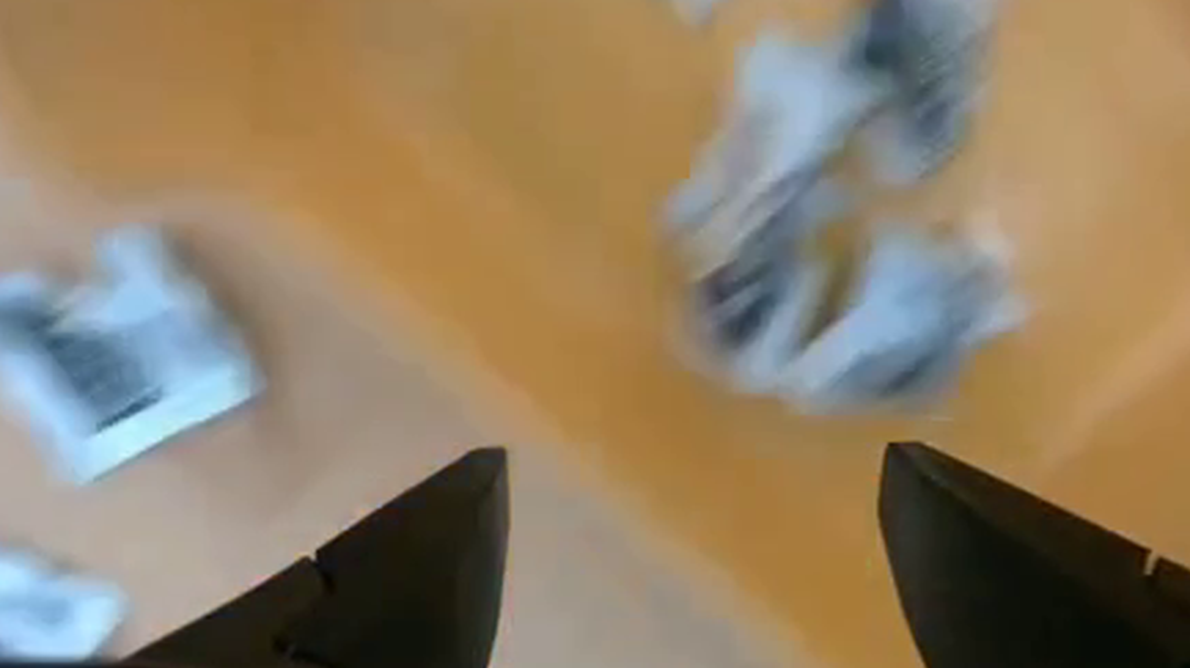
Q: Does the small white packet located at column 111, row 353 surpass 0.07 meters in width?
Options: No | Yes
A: No
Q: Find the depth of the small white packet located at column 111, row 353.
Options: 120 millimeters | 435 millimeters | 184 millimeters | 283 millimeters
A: 184 millimeters
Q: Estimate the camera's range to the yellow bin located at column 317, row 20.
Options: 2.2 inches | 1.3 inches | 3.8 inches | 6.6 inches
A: 6.6 inches
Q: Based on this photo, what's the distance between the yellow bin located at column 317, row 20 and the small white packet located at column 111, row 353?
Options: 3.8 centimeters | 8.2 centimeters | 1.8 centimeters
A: 8.2 centimeters
